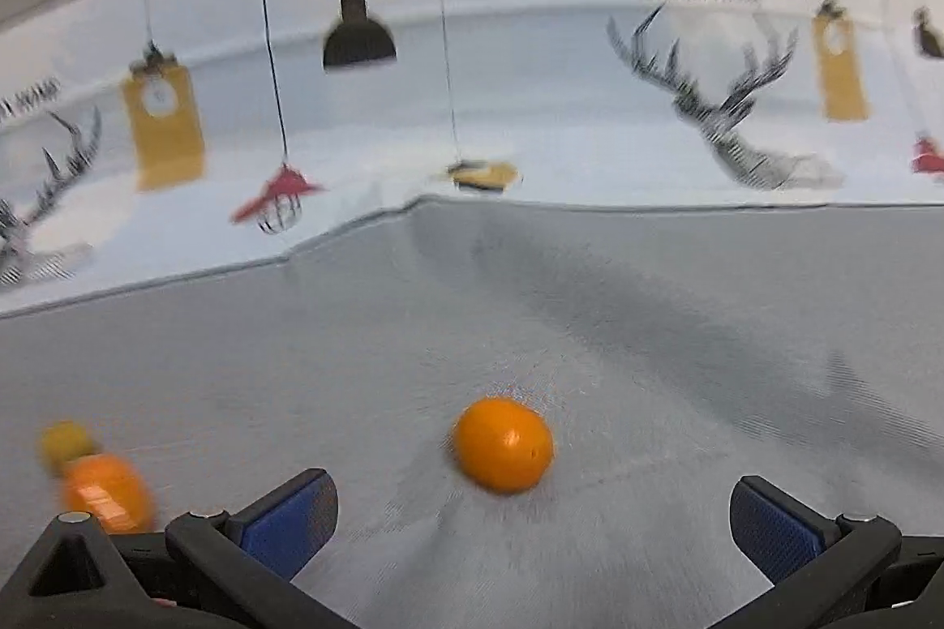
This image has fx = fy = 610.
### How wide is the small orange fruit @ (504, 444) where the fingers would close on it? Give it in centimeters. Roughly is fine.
Something like 4 cm.

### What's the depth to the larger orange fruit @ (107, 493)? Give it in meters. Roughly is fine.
Close to 0.18 m.

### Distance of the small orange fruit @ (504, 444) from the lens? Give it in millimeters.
Its depth is about 216 mm.

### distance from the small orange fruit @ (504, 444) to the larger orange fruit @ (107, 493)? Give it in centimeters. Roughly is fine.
Roughly 15 cm in a straight line.

